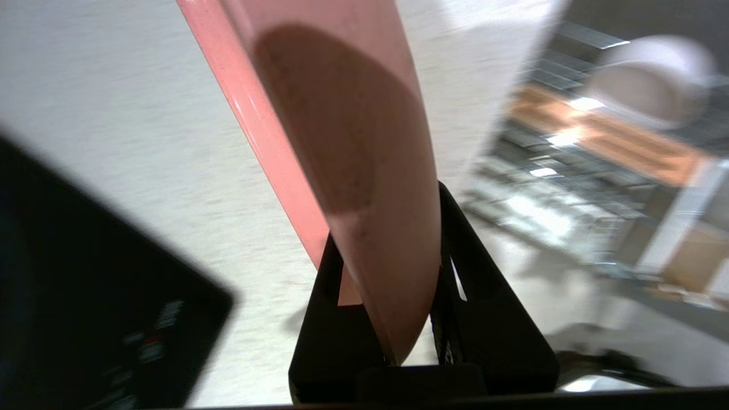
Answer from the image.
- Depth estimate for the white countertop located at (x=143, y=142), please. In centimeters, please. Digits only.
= 28.5
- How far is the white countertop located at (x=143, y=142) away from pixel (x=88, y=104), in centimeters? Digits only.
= 6.5
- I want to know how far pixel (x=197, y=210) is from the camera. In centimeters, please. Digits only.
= 26.9
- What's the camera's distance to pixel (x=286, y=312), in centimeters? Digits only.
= 24.7
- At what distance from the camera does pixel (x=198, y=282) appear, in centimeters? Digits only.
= 26.2
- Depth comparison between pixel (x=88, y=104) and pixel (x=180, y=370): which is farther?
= pixel (x=88, y=104)
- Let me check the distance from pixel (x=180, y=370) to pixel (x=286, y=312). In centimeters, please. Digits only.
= 9.0
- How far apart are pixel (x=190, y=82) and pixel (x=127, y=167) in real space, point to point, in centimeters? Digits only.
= 8.2
